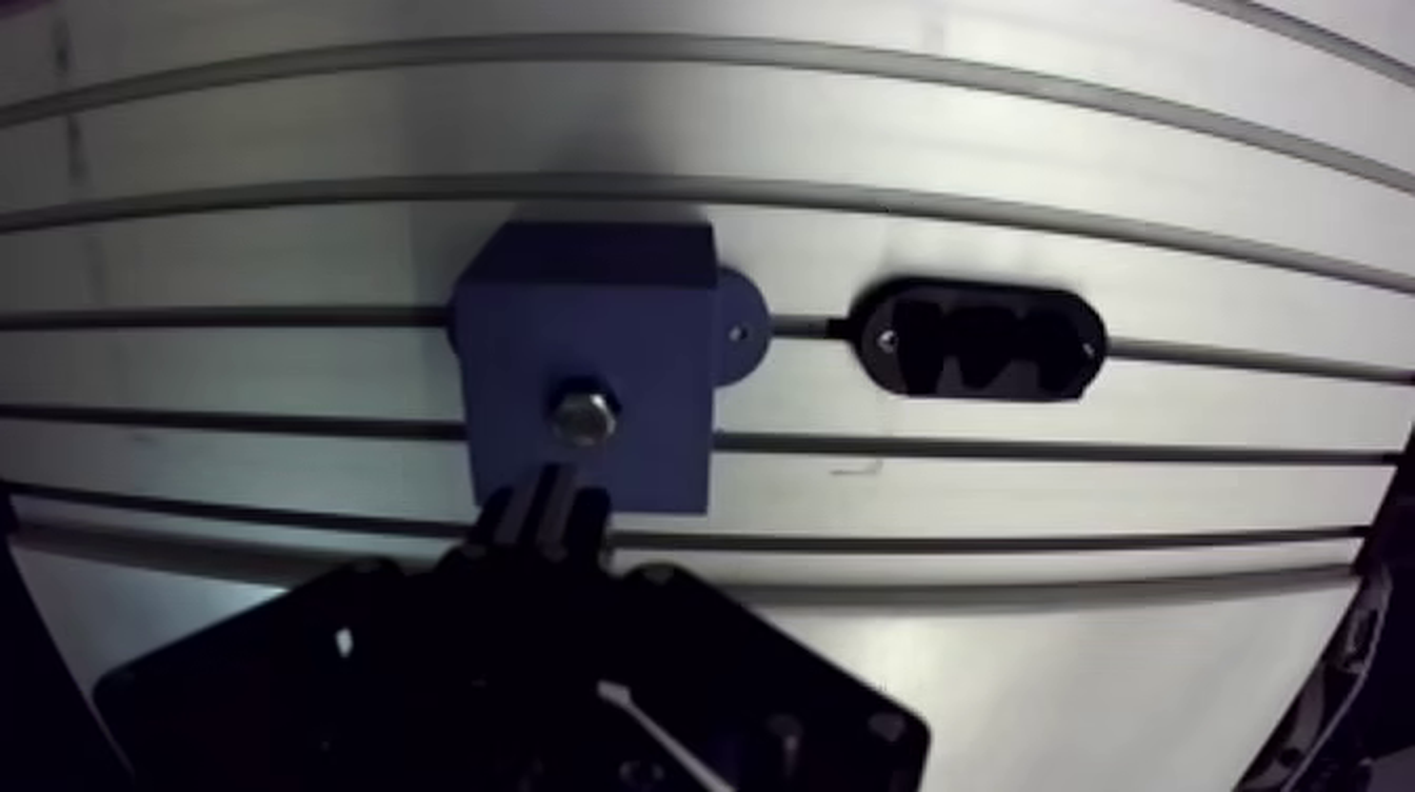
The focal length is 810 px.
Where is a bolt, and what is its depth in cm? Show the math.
Position in the image: (582, 416)
Edges: (552, 419), (615, 419)
Size in the image = 615 − 552 = 63 px
Real size ≈ 1.8 cm
Distance = focal length × real size ÷ size in the image = 810 × 1.8 ÷ 63 = 23.1 cm
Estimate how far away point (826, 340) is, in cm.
30.0
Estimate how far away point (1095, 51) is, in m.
0.246
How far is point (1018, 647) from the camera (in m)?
0.363
